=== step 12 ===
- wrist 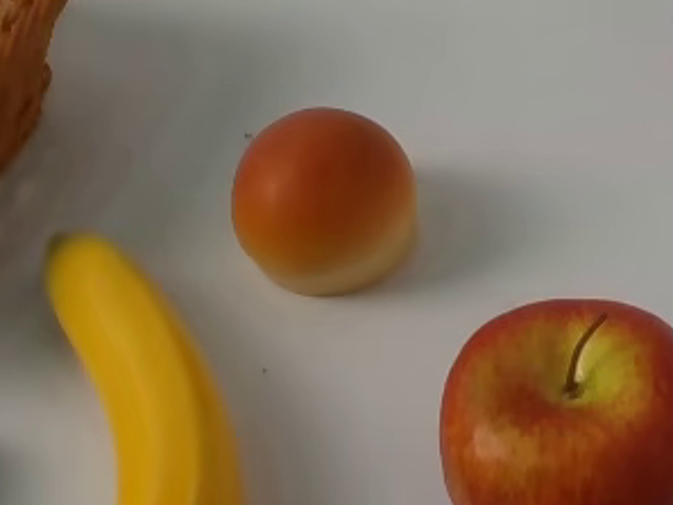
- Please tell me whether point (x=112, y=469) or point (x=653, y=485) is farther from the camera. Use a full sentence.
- Depth comparison of point (x=112, y=469) and point (x=653, y=485): the farther is point (x=112, y=469).
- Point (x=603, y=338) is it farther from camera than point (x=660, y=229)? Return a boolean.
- false
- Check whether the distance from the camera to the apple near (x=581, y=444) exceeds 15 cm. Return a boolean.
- true
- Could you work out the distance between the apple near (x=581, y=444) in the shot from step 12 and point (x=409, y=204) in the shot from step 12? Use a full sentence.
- A straight line from the apple near (x=581, y=444) in the shot from step 12 to point (x=409, y=204) in the shot from step 12 would be 14.8 cm long.
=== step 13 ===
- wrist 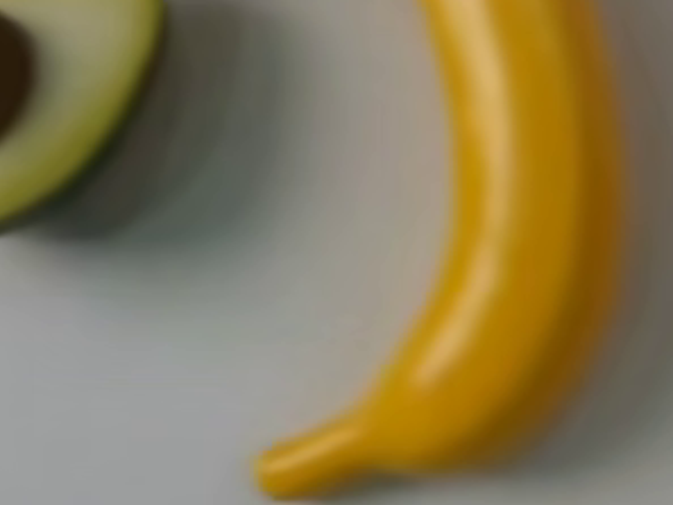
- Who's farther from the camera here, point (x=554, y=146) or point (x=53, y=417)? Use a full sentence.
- Depth comparison of point (x=554, y=146) and point (x=53, y=417): the farther is point (x=53, y=417).
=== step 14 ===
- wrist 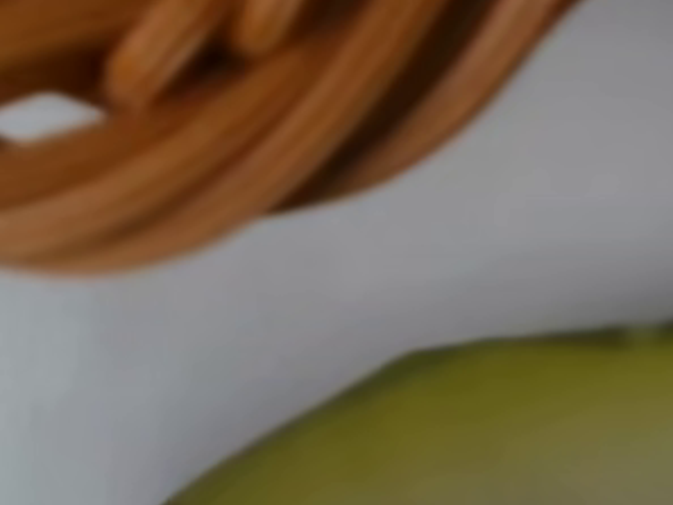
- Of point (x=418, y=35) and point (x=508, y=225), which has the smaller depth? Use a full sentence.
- Between point (x=418, y=35) and point (x=508, y=225), the one closer to the camera is point (x=418, y=35).
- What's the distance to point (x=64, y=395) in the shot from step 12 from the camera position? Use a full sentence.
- Point (x=64, y=395) in the shot from step 12 has a depth from the camera of 47.2 cm.
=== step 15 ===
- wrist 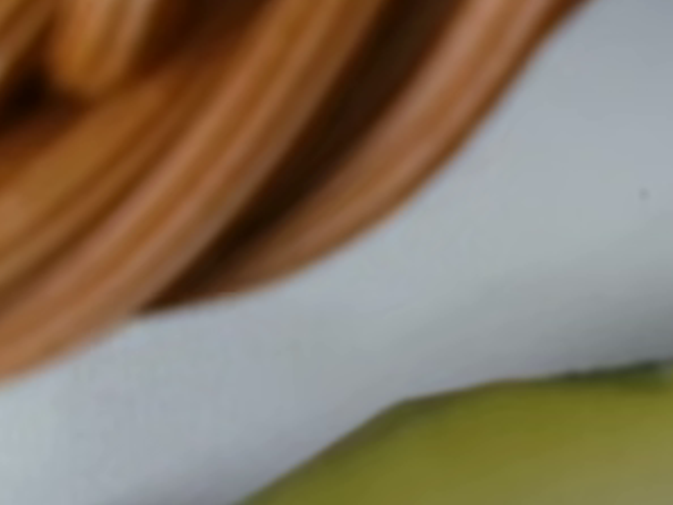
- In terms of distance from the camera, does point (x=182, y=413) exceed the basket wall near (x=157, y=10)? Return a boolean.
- true
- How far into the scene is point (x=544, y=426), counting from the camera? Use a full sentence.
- Point (x=544, y=426) lies at roughly 8.7 cm from the camera.
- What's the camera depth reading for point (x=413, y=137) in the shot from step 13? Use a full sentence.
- Point (x=413, y=137) in the shot from step 13 has a depth from the camera of 32.0 cm.
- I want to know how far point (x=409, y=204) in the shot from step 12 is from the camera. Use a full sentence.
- Measured from the camera, point (x=409, y=204) in the shot from step 12 is 47.4 cm away.
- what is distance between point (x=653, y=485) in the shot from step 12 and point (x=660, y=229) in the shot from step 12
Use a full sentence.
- A string stretched from point (x=653, y=485) in the shot from step 12 to point (x=660, y=229) in the shot from step 12 would measure 15.6 cm.
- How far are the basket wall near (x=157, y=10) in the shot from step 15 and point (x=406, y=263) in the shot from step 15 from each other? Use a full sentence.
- Point (x=406, y=263) in the shot from step 15 lies at a distance from the basket wall near (x=157, y=10) in the shot from step 15 of about 7.6 cm.
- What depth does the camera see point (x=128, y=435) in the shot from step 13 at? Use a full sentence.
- Point (x=128, y=435) in the shot from step 13 is at a depth of 33.2 cm.
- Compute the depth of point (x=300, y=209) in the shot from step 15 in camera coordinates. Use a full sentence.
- Point (x=300, y=209) in the shot from step 15 lies at roughly 4.5 cm from the camera.
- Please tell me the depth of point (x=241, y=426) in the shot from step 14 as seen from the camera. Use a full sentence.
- The distance between the lens and point (x=241, y=426) in the shot from step 14 is 14.4 cm.
